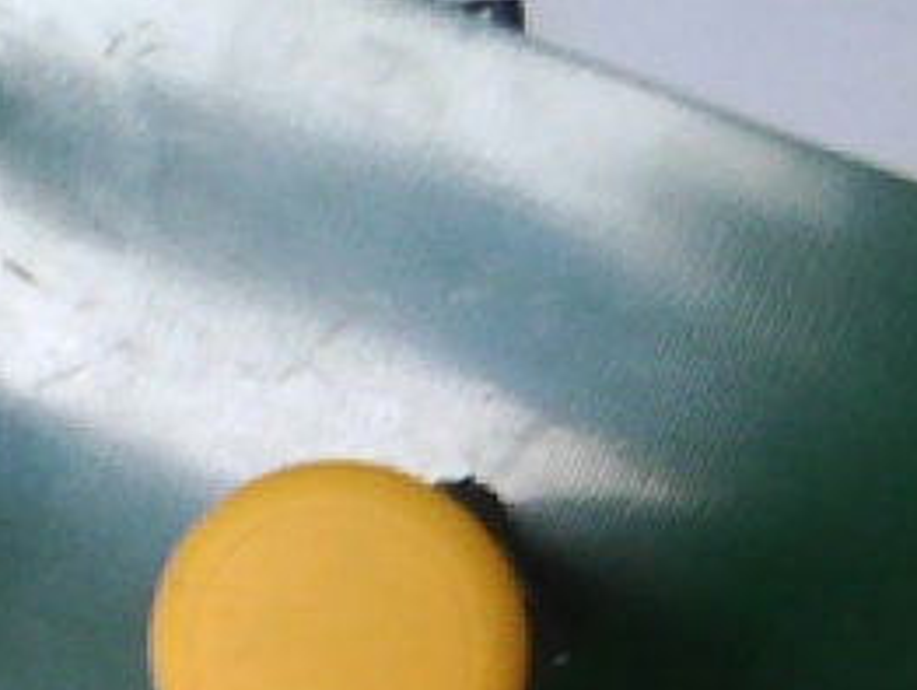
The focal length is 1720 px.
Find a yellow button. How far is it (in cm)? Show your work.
Pixel: (341, 628)
Opposite edges: (152, 649), (530, 649)
Size in the image = 530 - 152 = 378 px
Physical size ≈ 3.2 cm
Depth = focal length * physical size / size in the image = 1720 * 3.2 / 378 = 14.6 cm
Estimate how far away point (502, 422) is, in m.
0.239
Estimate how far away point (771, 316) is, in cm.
23.4
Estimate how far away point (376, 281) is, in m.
0.241
